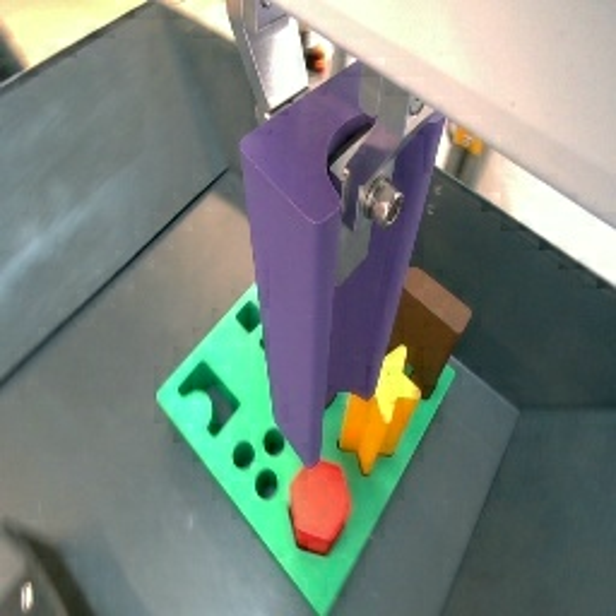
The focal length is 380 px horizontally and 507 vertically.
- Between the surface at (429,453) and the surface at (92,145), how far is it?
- 52.2 centimeters
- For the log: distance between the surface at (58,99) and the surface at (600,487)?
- 68.1 centimeters
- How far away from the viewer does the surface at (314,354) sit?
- 15.7 centimeters
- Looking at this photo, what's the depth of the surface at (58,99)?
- 48.5 centimeters
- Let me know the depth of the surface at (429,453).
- 41.9 centimeters
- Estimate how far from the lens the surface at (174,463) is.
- 41.3 centimeters
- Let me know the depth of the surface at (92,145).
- 50.5 centimeters
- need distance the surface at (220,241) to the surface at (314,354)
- 41.9 centimeters
